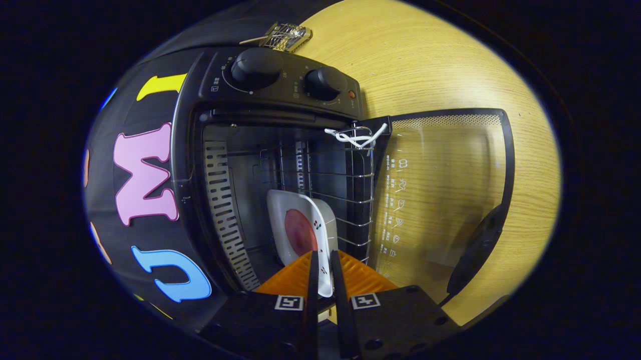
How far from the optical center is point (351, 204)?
163 mm

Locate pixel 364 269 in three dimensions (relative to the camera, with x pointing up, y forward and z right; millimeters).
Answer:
(-69, 103, 29)

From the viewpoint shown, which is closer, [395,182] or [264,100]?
[264,100]

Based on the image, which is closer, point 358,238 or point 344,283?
point 344,283

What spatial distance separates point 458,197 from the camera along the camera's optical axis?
12.2 centimetres

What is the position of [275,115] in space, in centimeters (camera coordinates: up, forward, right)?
(5.9, 10.4, -3.6)

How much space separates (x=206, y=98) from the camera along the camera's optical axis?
0.202 ft

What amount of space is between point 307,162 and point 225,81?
0.538 ft

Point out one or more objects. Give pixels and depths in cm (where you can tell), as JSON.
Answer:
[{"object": "white cord", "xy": [361, 142]}, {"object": "wire rack", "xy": [357, 200]}, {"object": "dark handle", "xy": [475, 249]}, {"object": "white square plate", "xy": [307, 208]}, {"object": "wooden table", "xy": [426, 60]}, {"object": "black toaster oven", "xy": [280, 90], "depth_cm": 9.5}]

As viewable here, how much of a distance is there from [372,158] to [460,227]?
0.127 metres

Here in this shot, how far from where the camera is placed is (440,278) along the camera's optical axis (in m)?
0.135

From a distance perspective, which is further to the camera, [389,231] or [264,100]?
[389,231]

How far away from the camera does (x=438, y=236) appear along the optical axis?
0.463 ft

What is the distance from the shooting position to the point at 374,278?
0.290 ft

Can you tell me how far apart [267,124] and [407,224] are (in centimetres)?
18.4

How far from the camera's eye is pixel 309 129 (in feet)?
0.446

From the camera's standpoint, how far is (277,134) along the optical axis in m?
0.151

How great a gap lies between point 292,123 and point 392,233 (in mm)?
181
